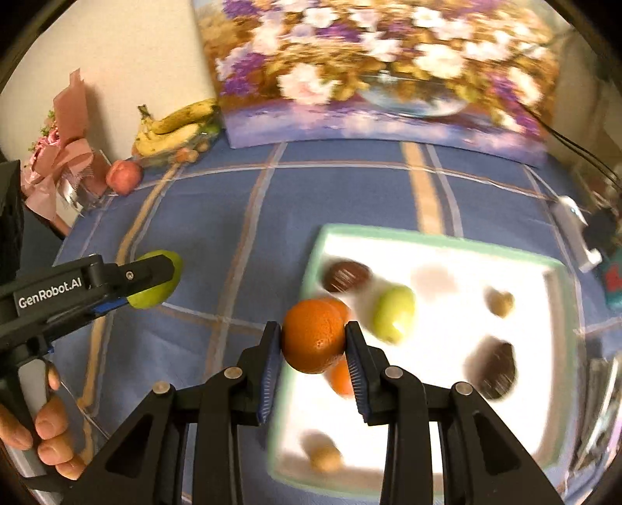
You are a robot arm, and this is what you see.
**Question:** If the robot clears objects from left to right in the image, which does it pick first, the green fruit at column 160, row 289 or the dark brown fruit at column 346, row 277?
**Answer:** the green fruit

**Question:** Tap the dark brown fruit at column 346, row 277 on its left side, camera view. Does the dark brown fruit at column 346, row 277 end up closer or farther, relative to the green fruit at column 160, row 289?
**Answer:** farther

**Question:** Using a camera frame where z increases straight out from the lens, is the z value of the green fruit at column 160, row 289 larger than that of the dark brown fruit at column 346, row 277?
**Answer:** no

